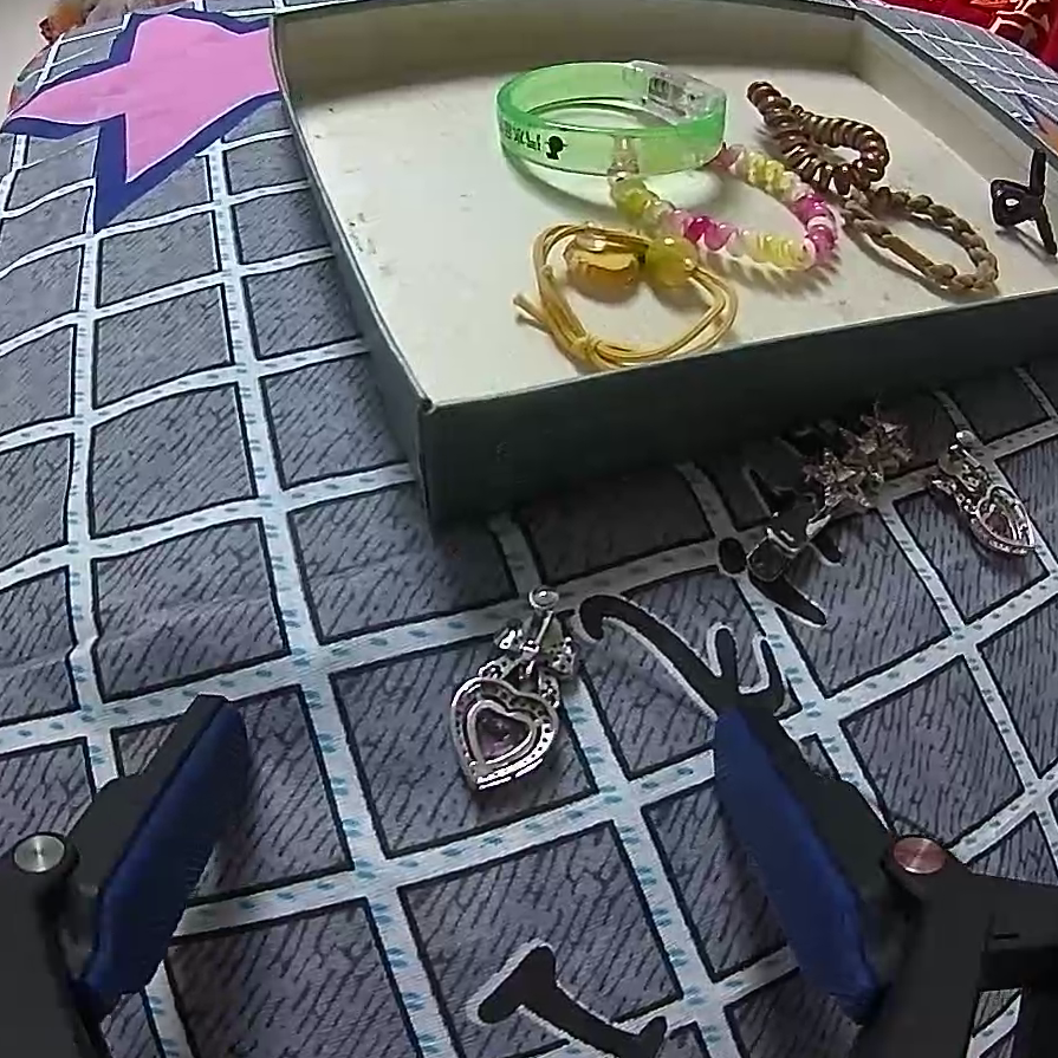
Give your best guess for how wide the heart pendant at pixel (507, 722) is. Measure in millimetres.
18 millimetres
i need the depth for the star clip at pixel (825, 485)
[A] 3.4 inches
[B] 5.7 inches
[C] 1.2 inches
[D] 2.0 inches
B
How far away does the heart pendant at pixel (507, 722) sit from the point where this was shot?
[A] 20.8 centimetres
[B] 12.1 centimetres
B
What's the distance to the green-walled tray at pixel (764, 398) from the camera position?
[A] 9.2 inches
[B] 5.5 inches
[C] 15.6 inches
B
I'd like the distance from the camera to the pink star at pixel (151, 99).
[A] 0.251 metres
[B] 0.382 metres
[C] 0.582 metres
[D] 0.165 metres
A
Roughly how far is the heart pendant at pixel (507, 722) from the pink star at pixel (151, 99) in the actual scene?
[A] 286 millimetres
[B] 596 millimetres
A
